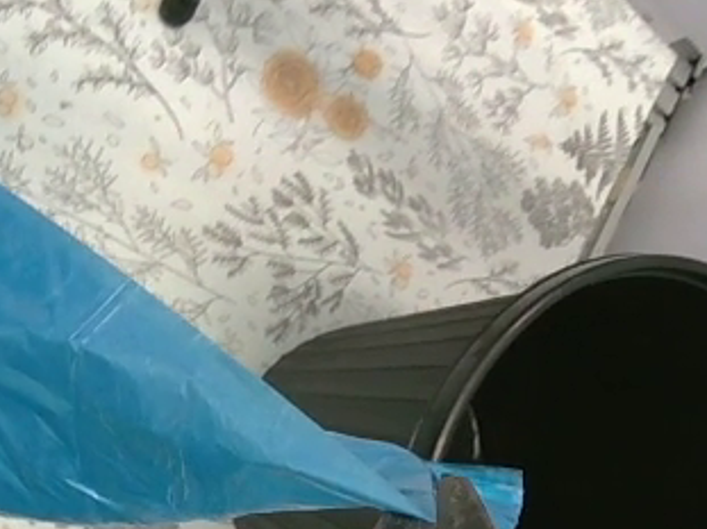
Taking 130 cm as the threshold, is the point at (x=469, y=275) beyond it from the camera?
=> no
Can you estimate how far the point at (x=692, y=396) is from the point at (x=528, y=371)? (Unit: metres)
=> ~0.107 m
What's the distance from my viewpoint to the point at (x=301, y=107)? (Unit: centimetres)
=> 57.9 cm.
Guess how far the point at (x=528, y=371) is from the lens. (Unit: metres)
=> It's 0.519 m away.
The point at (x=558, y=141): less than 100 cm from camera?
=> yes
